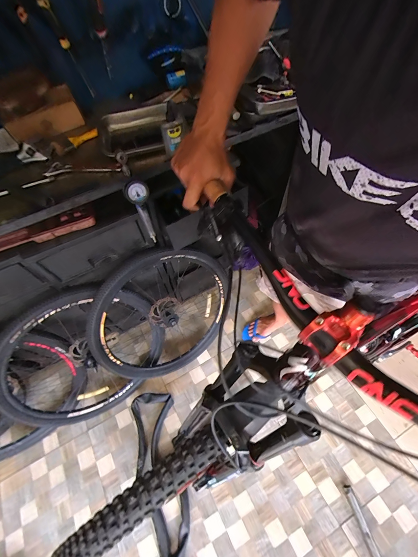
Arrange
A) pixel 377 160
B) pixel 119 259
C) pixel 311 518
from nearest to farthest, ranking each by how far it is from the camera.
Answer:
pixel 377 160 < pixel 119 259 < pixel 311 518

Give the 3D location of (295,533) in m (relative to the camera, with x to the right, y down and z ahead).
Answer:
(0.338, 0.996, 0.945)

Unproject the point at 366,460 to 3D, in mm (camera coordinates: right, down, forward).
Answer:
(673, 778, 1035)

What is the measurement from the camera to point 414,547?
912mm

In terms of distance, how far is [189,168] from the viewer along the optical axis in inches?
15.45

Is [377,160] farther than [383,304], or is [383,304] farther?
[383,304]

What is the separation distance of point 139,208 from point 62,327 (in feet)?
2.533

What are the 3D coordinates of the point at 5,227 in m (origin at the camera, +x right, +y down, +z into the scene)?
(-0.496, -0.125, 0.589)

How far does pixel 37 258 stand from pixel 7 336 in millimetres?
288

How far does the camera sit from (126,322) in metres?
1.292

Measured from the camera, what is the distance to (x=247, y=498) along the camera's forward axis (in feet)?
3.302

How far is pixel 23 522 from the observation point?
988mm

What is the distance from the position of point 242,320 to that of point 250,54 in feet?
3.772

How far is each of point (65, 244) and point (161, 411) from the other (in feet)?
2.868

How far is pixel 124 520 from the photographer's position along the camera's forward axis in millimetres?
439

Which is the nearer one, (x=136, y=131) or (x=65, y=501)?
(x=136, y=131)

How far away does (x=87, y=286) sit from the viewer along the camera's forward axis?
2.916ft

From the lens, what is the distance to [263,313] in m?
1.352

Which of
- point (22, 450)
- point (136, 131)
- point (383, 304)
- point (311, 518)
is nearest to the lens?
point (383, 304)

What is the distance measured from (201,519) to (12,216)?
126.8 centimetres

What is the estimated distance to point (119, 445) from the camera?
3.634ft

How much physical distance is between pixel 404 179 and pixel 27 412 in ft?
4.089

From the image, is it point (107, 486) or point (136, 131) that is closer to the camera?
point (136, 131)
